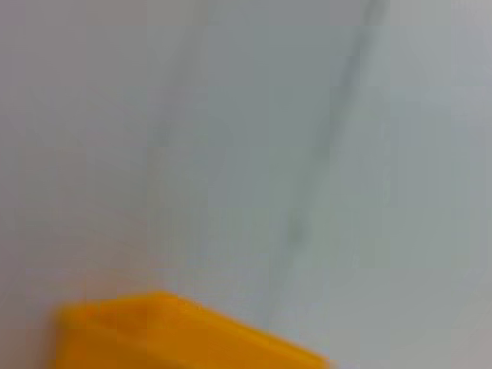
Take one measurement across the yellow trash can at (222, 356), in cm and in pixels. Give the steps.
Real span ≈ 21.2 cm
Edges: (56, 356), (316, 356)
Span in pixels = 316 - 56 = 260 px
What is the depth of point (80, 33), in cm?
36.6
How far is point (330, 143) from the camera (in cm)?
79.0
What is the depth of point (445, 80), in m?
0.806
